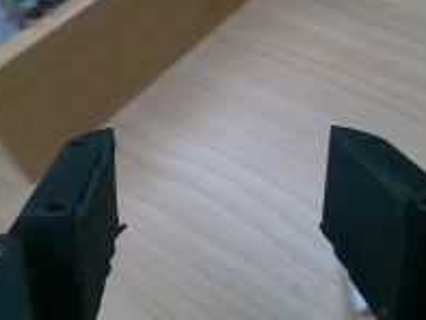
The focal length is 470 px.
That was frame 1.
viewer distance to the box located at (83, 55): 233 mm
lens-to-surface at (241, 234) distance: 225 mm
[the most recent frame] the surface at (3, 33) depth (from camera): 240 mm
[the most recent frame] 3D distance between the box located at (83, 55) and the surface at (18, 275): 191 mm
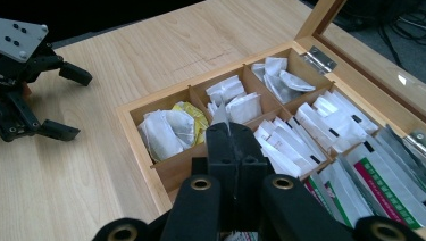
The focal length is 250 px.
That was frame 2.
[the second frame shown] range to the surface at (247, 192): 78 mm
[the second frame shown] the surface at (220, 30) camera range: 444 mm
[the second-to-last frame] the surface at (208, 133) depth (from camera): 261 mm
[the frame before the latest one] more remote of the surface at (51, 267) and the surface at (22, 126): the surface at (22, 126)
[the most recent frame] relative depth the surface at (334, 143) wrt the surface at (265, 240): 154 mm
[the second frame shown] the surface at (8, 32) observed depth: 242 mm
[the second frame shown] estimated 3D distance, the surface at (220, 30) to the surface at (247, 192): 408 mm
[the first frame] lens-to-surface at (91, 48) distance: 236 mm
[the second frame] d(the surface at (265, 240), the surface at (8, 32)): 304 mm
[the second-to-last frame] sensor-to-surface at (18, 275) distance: 60 mm
